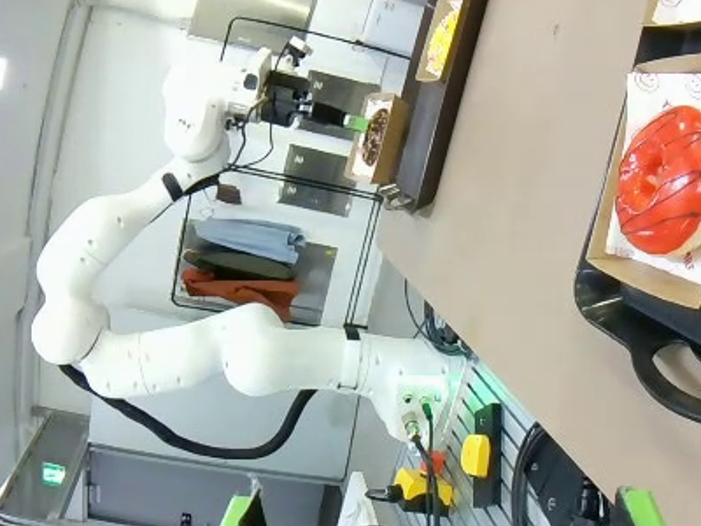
Kindly provide the distance between the point at x=246, y=206 and the point at x=104, y=46. In centimeters, please. Roughly is fine. Just the number.
Answer:
159
Looking at this photo, is the point at x=412, y=497 or the point at x=49, y=30 farther from where the picture was taken?
Answer:
point at x=49, y=30
how much further is the point at x=246, y=206 than the point at x=335, y=349 from the cam
In centimeters, please. Roughly is fine. Just the number.
Answer:
352
How distant is the point at x=13, y=213 from the point at x=638, y=521, in centimeters? Roughly is fine. Just the number.
Answer:
425
Answer this for the image: the point at x=638, y=521 closer to the camera than the point at x=104, y=46? (yes/no)
Answer:
yes
How much distance separates the camera from the point at x=13, y=213, in centimeters? Roughly is fine. Just the number.
Answer:
370
what's the real distance the point at x=412, y=497 to the point at x=335, y=349
In centimeters, please. Roughly is fine. Just the number.
Answer:
28
